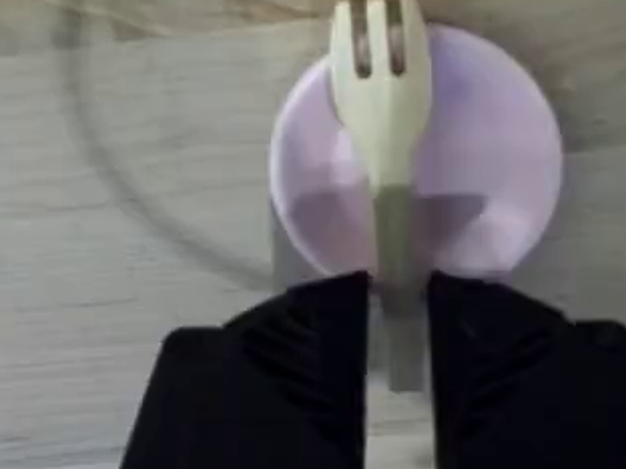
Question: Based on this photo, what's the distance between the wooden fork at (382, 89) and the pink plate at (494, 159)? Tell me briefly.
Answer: My estimate is 36 mm.

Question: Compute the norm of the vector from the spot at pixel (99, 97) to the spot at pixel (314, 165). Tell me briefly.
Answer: That's roughly 62 mm.

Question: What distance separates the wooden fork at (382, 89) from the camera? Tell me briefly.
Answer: I'd estimate 198 mm.

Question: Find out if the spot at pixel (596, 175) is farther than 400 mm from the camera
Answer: No

